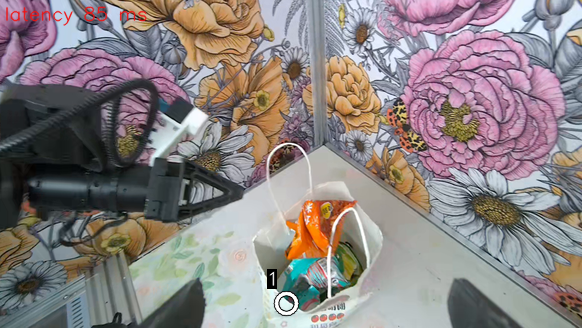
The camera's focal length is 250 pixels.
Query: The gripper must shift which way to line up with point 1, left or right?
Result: left
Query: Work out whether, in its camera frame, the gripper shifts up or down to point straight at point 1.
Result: down
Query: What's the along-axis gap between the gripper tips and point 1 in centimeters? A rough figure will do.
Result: 17
